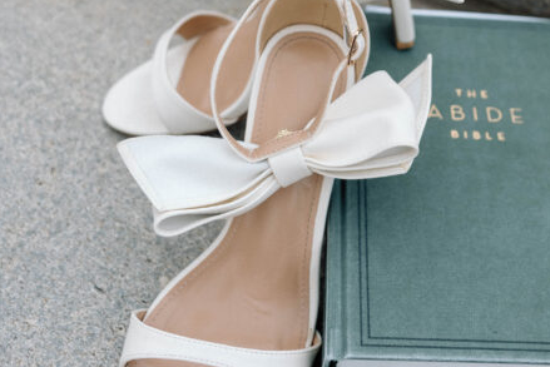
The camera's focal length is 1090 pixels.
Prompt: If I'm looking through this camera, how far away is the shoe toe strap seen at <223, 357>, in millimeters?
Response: 459 mm

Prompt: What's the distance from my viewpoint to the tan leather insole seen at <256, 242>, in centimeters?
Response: 50.1 cm

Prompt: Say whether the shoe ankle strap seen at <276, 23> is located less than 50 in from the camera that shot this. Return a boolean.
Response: true

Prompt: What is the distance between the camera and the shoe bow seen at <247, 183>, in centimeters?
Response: 47.6 cm

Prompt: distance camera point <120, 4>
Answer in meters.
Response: 0.663 m

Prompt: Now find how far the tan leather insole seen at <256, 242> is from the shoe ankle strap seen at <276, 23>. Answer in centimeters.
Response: 11.1 cm

